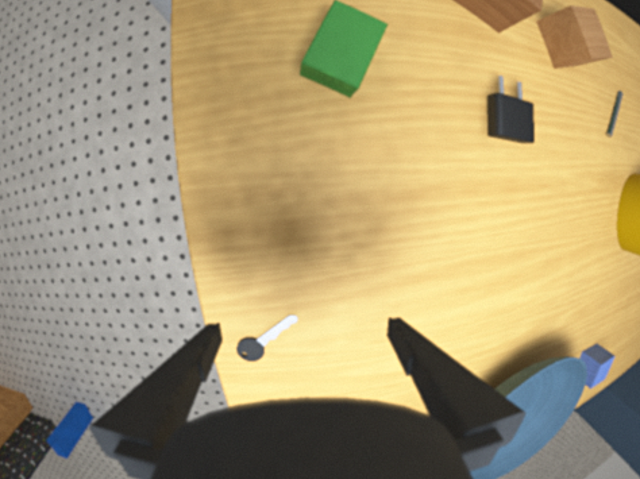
depth at the plug near column 511, row 116 (mm) = 162
depth at the block near column 343, row 49 (mm) = 135
depth at the key near column 259, row 343 (mm) = 195
depth at the bowl near column 542, row 409 (mm) = 252
depth at the cube near column 571, row 37 (mm) = 136
